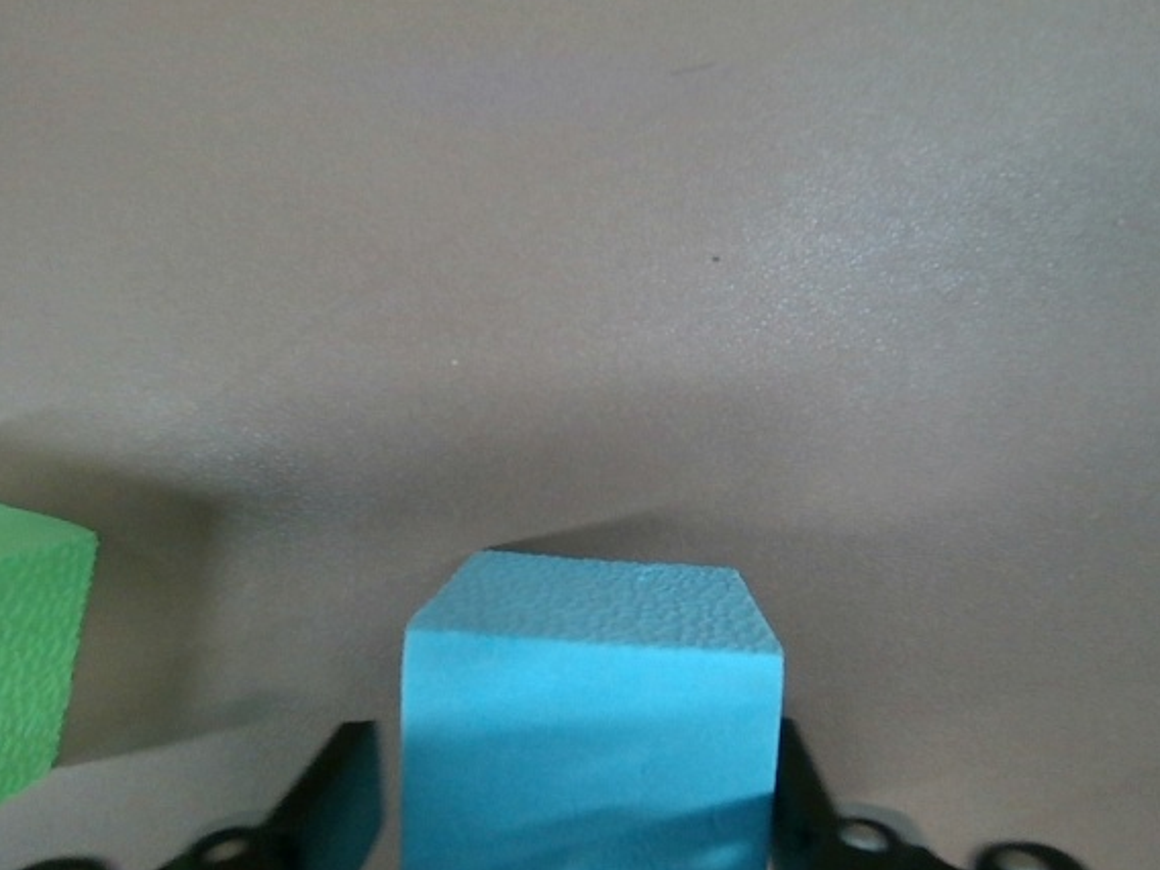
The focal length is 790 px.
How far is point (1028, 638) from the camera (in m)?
0.180
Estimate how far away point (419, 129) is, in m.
0.176
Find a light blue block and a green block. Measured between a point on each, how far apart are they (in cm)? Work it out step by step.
Light blue block: pixel (591, 701), depth ≈ 12.3 cm
Green block: pixel (29, 562), depth ≈ 16.7 cm
Offset in the image plane ≈ 12.3 cm
Depth offset = 16.7 − 12.3 = 4.4 cm
Total distance = √(offset in the image plane² + depth offset²) = √(12.3² + 4.4²) = 13.1 cm
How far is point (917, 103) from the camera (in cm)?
17.1
